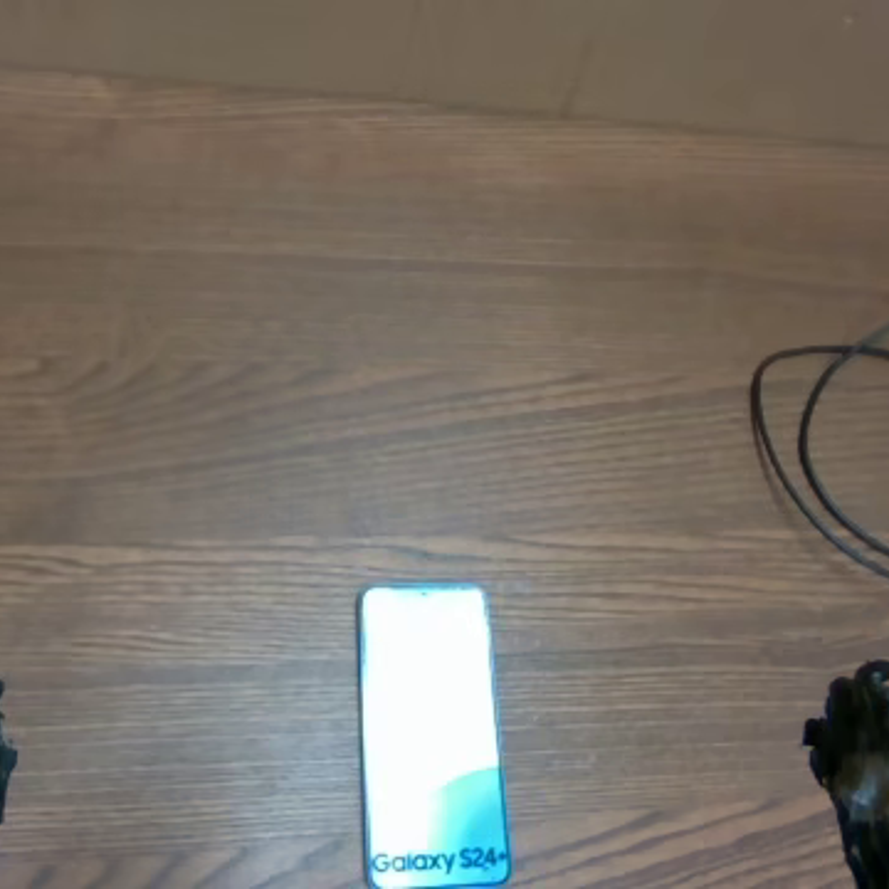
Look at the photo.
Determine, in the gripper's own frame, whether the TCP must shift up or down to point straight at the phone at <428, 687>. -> The gripper should go down.
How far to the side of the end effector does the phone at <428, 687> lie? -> 2.1 centimetres to the right or so.
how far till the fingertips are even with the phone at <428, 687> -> About 27.2 centimetres along the axis.
